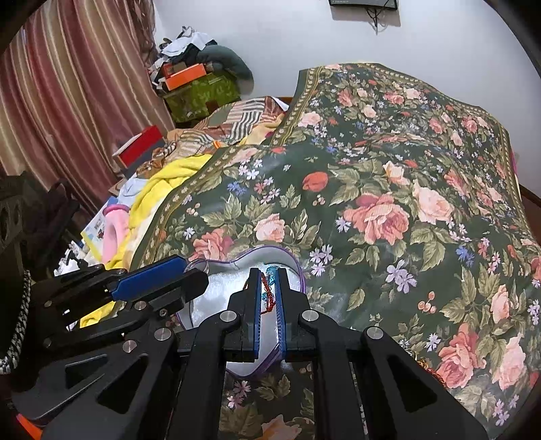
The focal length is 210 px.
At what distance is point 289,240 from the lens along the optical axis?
20.1cm

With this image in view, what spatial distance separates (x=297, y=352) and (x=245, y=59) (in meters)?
1.737

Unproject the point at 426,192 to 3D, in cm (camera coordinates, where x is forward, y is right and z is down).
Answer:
(17.5, 17.7, -3.4)

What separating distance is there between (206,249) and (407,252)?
18.8 cm

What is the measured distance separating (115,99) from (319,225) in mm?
1785

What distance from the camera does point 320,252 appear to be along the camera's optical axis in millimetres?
181

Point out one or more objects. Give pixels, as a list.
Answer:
- red cord bracelet (268, 298)

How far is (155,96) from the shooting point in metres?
1.270

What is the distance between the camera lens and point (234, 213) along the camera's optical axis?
0.236m

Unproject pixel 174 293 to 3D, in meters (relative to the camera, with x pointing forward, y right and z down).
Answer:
(0.104, -0.050, 0.039)

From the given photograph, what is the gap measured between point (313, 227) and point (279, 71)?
1.513 m

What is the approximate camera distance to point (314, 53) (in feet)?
3.293

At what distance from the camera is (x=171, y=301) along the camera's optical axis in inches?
3.90

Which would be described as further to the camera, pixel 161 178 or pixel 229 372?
pixel 161 178

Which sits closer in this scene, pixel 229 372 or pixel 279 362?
pixel 229 372

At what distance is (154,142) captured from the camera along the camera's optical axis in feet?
3.120

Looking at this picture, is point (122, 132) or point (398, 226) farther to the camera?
point (122, 132)

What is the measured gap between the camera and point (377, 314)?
0.136 m
